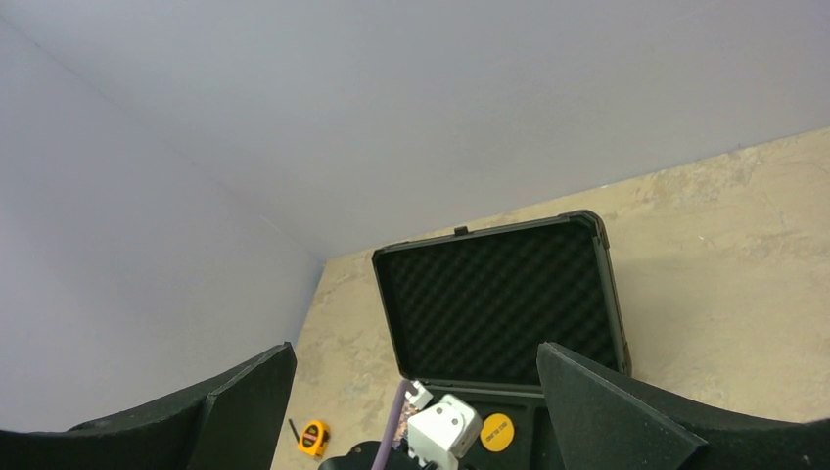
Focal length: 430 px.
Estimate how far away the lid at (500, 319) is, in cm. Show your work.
Actual span ≈ 21.2 cm
Edges: (485, 230), (512, 383)
Span in pixels = √((512 − 485)² + (383 − 230)²) = 155 px
Distance from the camera = focal length × actual span / span in pixels = 430 × 21.2 / 155 = 58.8 cm
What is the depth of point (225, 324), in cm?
88.4
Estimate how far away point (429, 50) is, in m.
0.609
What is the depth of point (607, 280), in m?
0.465
